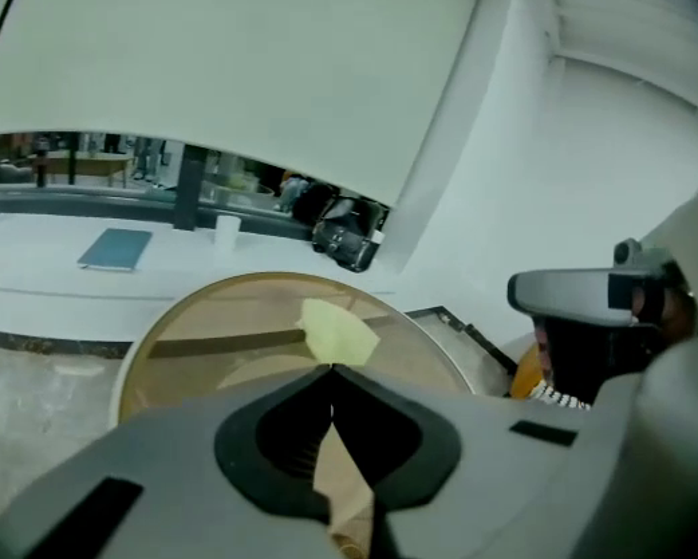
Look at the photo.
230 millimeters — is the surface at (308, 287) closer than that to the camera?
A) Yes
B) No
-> B
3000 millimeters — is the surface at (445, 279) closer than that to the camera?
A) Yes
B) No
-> A
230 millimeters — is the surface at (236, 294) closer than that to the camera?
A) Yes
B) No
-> B
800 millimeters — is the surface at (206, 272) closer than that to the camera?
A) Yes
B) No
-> A
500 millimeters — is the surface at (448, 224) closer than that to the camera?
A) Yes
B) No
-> B
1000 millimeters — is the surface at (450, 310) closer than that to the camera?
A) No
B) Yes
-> A
